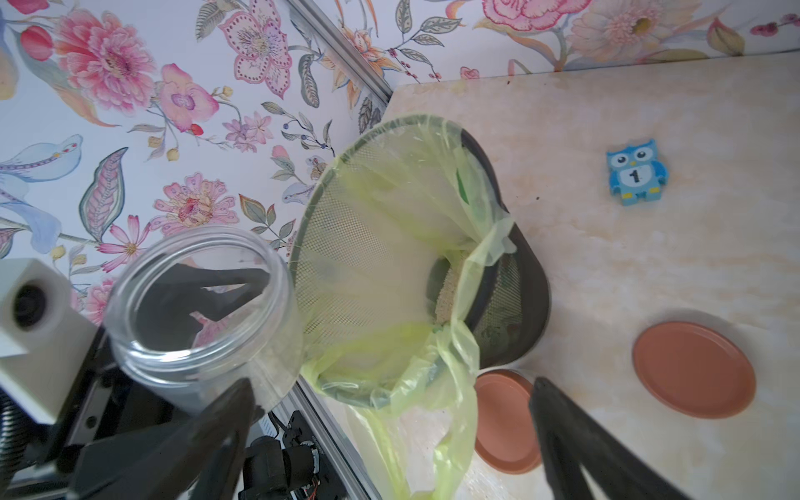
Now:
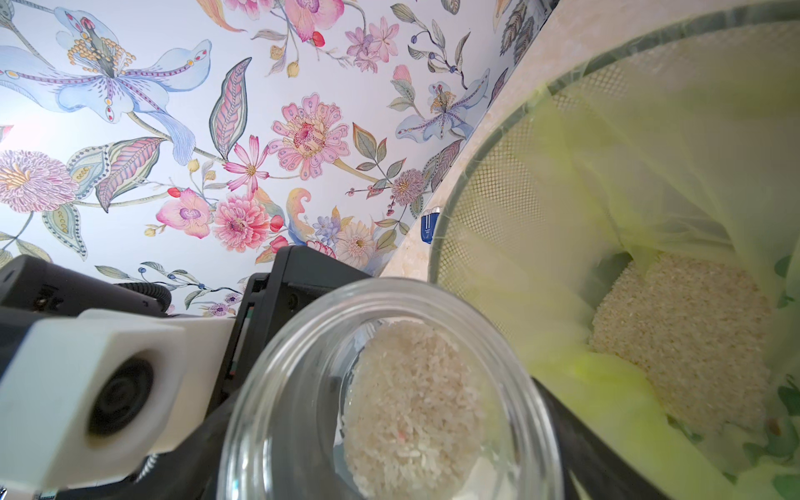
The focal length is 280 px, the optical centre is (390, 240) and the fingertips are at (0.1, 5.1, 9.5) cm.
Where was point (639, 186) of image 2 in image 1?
[417, 208]
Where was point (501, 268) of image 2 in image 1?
[347, 277]
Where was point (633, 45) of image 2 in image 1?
[370, 134]
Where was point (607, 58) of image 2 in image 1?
[362, 141]
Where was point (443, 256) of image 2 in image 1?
[298, 274]
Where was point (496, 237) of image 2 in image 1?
[339, 256]
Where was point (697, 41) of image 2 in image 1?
[390, 133]
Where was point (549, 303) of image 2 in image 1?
[397, 300]
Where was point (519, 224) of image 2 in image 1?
[355, 245]
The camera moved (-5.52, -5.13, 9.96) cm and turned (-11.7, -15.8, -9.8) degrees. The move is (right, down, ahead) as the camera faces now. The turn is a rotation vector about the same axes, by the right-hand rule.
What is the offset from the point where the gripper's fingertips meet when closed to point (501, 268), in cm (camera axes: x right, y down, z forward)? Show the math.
Same point in image 1: (347, 277)
Lens distortion: small
Without the rotation = (347, 277) rotated by (11.7, 15.8, 9.8) degrees = (424, 218)
Shift in x = 424 − 501 = -77 px
Pixels from centre = 424 − 390 = 34 px
Depth = (focal length × move right − pixels from centre × move ahead) / shift = (280 × (-5.52) − 34 × 9.96) / (-77) = (-1545.6 − 338.64) / (-77) = -1884.24 / (-77) = 24.5 cm
Right of the camera ≈ 9.7 cm
Down from the camera ≈ 2.3 cm
From the fingertips = (right, down, depth) − fingertips = (9.7, 2.3, 24.5) − (0.1, 5.1, 9.5) = (9.6, -2.8, 15.0) cm
Would the fingertips close on that exact spot? no
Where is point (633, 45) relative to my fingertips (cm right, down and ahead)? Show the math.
Same point in image 1: (370, 134)
Lens distortion: small
Without the rotation = (370, 134) rotated by (11.7, 15.8, 9.8) degrees = (477, 62)
Shift in x = 477 − 633 = -156 px
Pixels from centre = 477 − 390 = 87 px
Depth = (focal length × move right − pixels from centre × move ahead) / shift = (280 × (-5.52) − 87 × 9.96) / (-156) = (-1545.6 − 866.52) / (-156) = -2412.12 / (-156) = 15.5 cm
Right of the camera ≈ 13.5 cm
Down from the camera ≈ -10.0 cm
From the fingertips = (right, down, depth) − fingertips = (13.5, -10.0, 15.5) − (0.1, 5.1, 9.5) = (13.4, -15.1, 6.0) cm
Would the fingertips close on that exact spot? no
